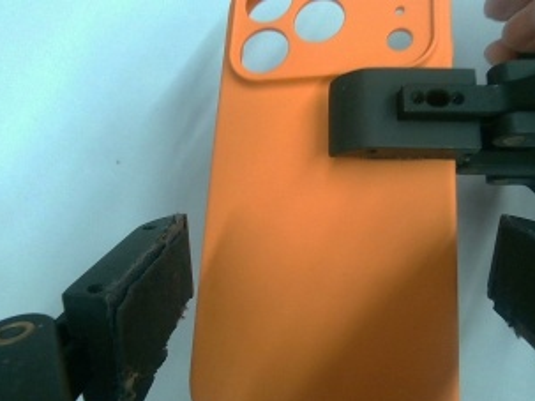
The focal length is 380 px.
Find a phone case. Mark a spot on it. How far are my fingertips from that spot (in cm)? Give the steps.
Where the fingertips would meet: pixel (339, 237), depth ≈ 11.4 cm
Phone case: pixel (322, 265), depth ≈ 8.2 cm
Forward = object depth − fingertip depth = 8.2 − 11.4 = -3.2 cm
Right of the fingertips ≈ -0.6 cm
Down from the fingertips ≈ 0.4 cm
Distance = √(forward² + right² + down²) = √((-3.2)² + (-0.6)² + 0.4²) = 3.3 cm
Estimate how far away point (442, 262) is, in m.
0.08
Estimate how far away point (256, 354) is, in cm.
8.4
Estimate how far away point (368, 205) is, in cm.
8.3
